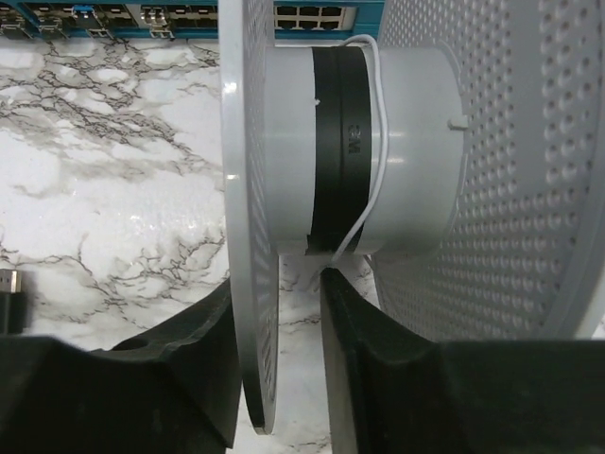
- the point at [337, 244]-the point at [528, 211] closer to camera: The point at [528, 211]
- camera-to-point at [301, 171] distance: 0.117 m
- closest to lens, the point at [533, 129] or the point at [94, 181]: The point at [533, 129]
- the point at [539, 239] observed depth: 0.092 m
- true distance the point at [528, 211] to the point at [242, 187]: 0.073 m
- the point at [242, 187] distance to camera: 0.072 m
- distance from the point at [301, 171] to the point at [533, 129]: 0.064 m
